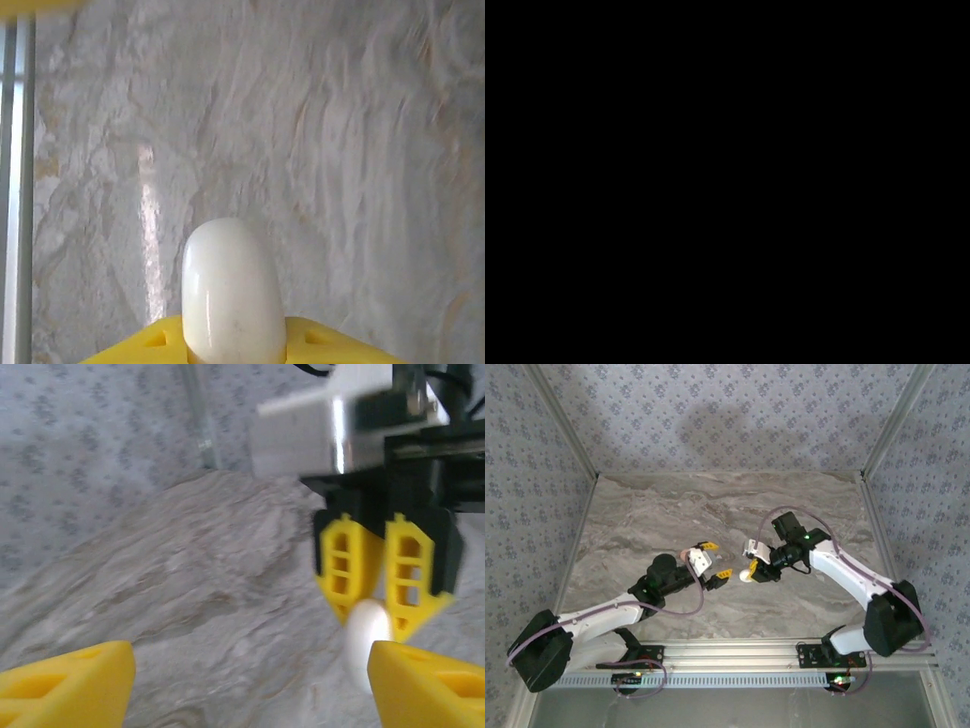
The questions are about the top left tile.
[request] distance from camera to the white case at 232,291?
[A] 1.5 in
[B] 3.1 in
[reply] [B]
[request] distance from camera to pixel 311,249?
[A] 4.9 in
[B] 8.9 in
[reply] [B]
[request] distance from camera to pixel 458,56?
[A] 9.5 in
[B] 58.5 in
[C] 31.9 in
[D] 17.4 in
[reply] [A]
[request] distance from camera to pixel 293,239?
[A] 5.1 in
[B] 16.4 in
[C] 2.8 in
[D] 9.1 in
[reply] [D]
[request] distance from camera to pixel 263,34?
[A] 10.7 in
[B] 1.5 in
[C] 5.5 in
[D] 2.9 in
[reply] [A]
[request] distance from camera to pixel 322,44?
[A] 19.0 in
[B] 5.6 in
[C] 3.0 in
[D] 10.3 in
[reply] [D]
